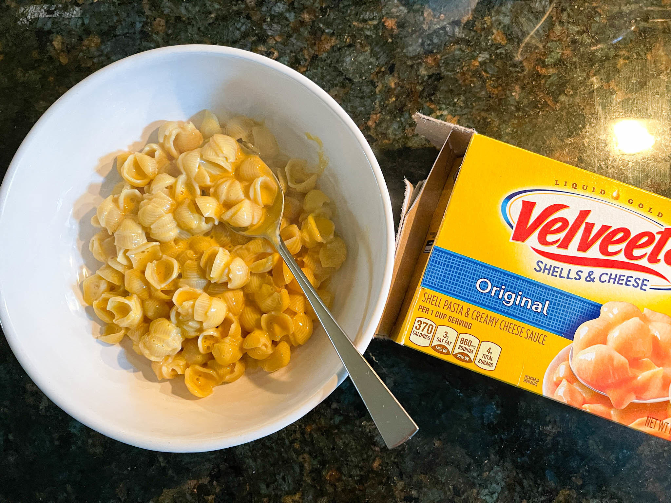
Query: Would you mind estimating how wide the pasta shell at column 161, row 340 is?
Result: 1.9 centimetres
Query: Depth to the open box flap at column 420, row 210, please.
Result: 30.3 centimetres
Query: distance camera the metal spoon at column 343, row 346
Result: 25.0 centimetres
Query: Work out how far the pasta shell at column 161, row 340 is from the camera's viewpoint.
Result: 26.9 centimetres
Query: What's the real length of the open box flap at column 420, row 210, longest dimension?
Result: 12.1 centimetres
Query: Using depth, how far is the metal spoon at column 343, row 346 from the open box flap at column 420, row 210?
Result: 9.5 centimetres
